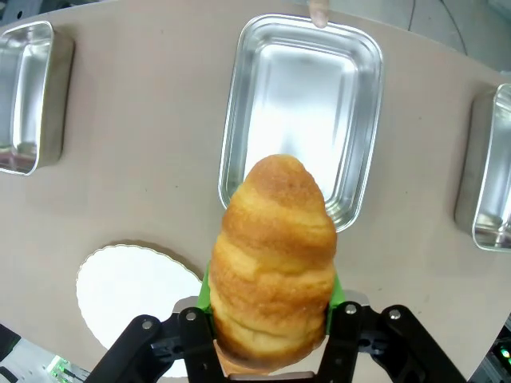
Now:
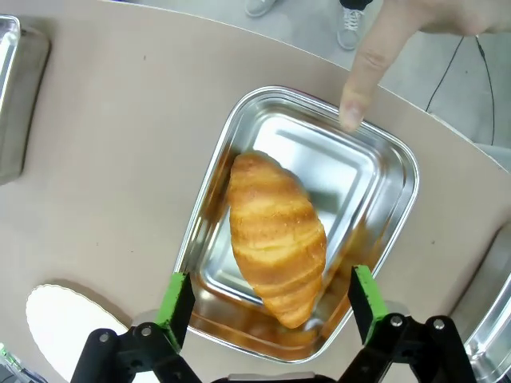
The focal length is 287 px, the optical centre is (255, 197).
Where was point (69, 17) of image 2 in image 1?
[87, 21]
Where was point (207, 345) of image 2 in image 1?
hidden
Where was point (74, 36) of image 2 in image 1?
[96, 32]
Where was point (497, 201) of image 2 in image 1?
[462, 77]
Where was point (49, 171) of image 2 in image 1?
[90, 144]
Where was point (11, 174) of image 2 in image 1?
[55, 154]
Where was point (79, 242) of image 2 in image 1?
[127, 198]
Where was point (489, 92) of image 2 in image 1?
[455, 32]
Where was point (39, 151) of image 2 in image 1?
[78, 130]
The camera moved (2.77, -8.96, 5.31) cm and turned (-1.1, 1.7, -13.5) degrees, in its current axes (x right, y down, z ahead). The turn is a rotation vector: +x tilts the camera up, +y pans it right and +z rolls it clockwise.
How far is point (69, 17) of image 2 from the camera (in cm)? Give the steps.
Match in image 1: (87, 21)
Lens distortion: too large to triangulate
Estimated depth: about 20.4 cm
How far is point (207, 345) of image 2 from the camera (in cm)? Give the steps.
Match in image 1: hidden, so can't triangulate
Estimated depth: about 27.3 cm
